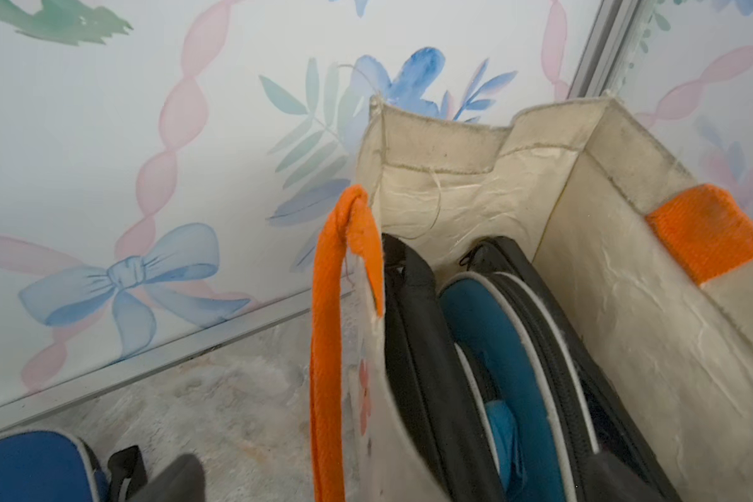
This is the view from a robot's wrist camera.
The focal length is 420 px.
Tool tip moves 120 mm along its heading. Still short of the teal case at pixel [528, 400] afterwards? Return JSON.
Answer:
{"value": false}
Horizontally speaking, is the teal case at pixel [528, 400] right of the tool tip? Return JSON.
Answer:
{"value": true}
